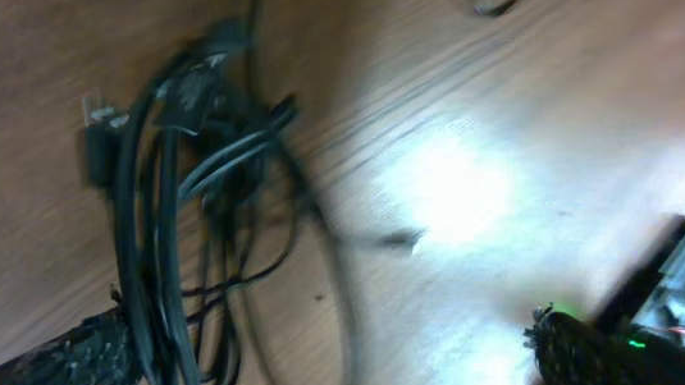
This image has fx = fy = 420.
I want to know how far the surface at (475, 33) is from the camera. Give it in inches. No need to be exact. 11 in, roughly.
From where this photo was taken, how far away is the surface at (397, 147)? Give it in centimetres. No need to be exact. 27 cm, roughly.
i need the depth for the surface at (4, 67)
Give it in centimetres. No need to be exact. That's 17 cm.
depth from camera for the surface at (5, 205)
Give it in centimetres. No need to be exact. Looks like 17 cm.
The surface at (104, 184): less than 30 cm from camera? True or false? True.
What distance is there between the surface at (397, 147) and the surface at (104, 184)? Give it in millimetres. Around 165 mm.
